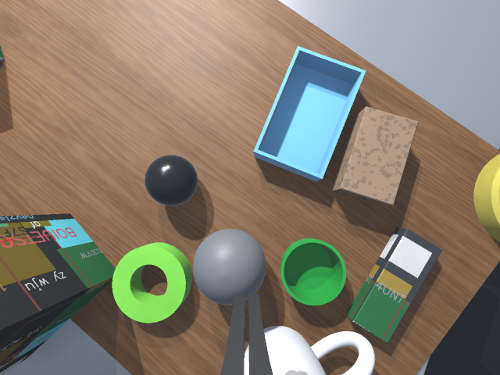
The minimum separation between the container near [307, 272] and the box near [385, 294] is 2.4 cm.
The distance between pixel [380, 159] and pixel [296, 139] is 7.1 cm.
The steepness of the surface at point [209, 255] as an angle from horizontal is 37 degrees.
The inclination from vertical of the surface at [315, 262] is 90 degrees.
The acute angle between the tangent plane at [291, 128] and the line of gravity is 90 degrees.
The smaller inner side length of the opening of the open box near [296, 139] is 5.5 cm.
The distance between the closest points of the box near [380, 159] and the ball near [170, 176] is 11.6 cm.
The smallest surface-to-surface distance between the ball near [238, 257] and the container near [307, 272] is 1.2 cm.
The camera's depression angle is 85 degrees.
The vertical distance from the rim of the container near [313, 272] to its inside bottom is 2.3 cm.
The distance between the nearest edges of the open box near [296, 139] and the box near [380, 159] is 1.0 cm.
